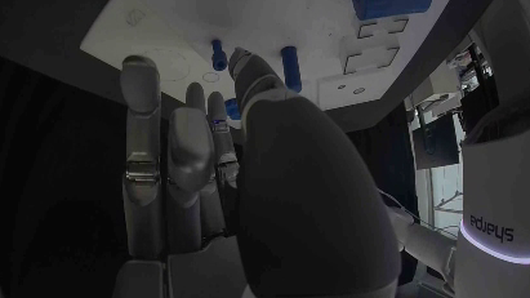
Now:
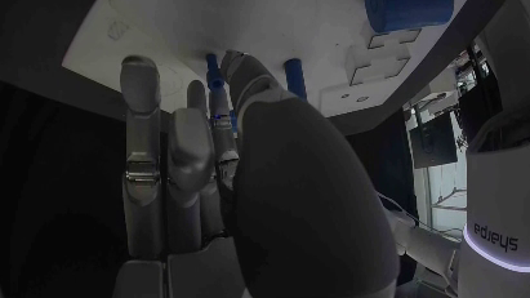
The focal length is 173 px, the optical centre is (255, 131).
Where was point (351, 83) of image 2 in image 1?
[345, 71]
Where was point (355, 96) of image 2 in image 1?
[351, 87]
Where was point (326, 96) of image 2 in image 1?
[324, 86]
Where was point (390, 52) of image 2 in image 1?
[379, 41]
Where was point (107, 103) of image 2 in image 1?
[118, 89]
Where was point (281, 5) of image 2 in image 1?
out of view
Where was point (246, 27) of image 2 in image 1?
[247, 17]
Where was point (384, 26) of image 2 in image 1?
[366, 13]
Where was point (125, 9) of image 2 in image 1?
out of view
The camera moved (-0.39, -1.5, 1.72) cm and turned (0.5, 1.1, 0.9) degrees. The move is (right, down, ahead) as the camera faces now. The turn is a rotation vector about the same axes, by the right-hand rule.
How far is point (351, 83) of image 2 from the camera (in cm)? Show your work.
In image 1: (345, 71)
Lens distortion: too large to triangulate
Depth by eye ≈ 17.9 cm
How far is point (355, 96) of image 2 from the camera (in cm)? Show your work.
In image 1: (351, 87)
Lens distortion: too large to triangulate
Depth by eye ≈ 25.6 cm
